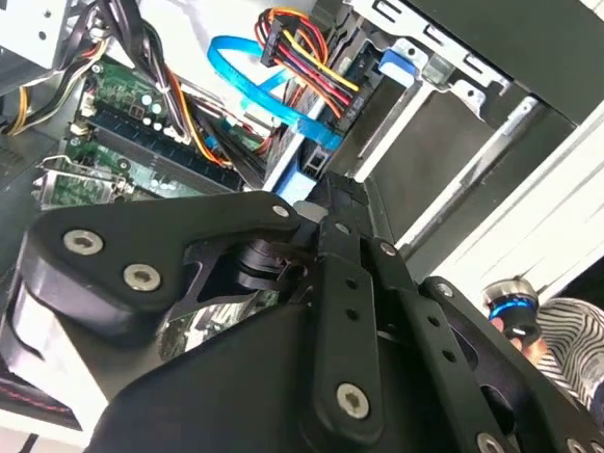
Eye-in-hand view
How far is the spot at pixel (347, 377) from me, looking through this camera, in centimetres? 6.7 cm
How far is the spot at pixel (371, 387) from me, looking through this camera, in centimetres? 6.7 cm
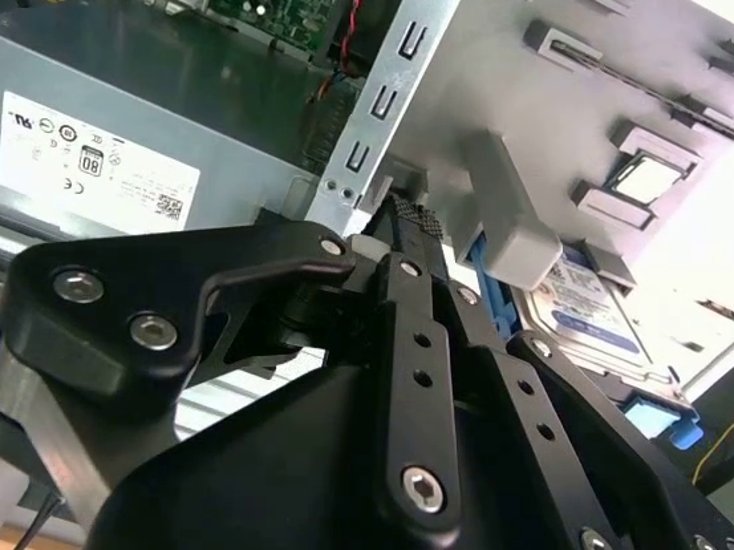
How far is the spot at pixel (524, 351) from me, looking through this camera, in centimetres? 11.5 cm
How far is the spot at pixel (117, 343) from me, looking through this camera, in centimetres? 6.7 cm
